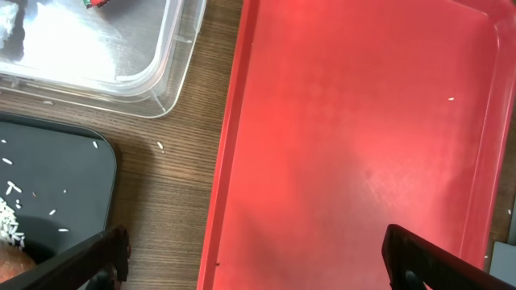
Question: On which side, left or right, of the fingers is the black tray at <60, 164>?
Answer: left

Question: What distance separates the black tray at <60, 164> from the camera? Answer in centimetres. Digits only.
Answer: 20.0

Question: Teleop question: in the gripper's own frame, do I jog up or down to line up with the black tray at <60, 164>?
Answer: down

